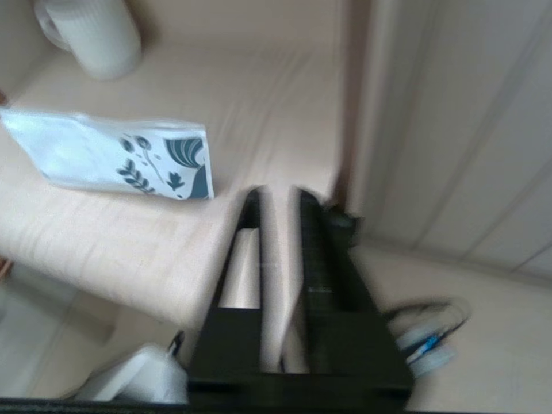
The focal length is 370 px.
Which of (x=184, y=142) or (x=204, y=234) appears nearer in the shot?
(x=184, y=142)

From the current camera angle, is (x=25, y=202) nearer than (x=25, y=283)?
Yes

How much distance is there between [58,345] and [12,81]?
0.941 metres

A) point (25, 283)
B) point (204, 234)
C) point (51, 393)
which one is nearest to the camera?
point (204, 234)

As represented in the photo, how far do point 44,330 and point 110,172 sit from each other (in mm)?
1077

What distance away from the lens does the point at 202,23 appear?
49.3 centimetres

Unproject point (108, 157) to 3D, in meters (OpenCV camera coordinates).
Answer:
(-0.169, -0.050, 0.365)

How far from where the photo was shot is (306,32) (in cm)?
46.0

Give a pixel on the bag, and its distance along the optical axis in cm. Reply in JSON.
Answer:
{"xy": [110, 153], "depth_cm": 36.0}

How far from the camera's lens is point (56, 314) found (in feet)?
3.892

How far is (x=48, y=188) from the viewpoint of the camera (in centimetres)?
42.8

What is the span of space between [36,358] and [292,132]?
3.903 feet

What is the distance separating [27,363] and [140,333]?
38.7cm

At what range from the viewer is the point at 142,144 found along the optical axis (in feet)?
1.124

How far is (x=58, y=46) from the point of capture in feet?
1.811

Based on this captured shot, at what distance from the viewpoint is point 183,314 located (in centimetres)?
34.1

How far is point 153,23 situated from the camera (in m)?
0.518

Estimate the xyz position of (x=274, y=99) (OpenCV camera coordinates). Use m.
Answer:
(-0.002, -0.132, 0.460)
